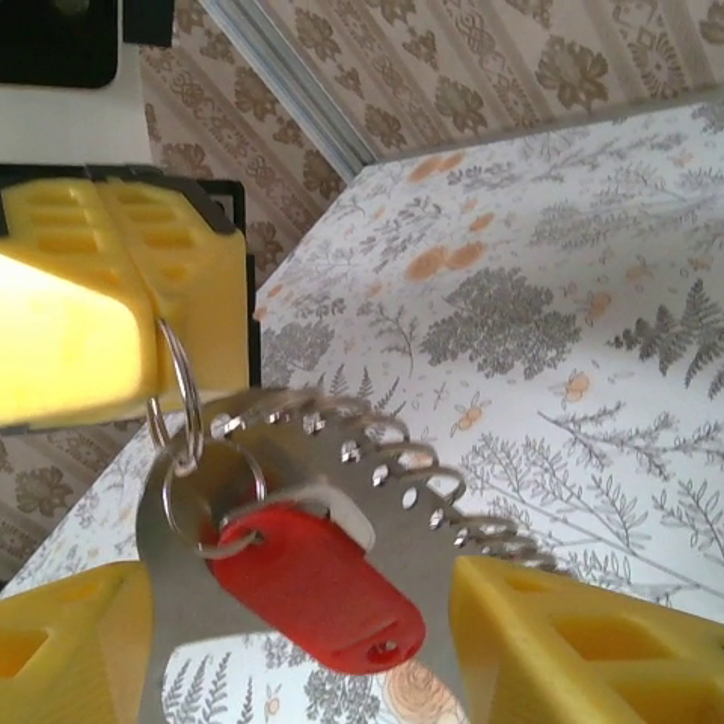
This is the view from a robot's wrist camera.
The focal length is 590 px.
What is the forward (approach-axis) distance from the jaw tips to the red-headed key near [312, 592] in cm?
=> 0.8 centimeters
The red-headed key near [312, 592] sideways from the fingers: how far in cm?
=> Right: 0.2 centimeters
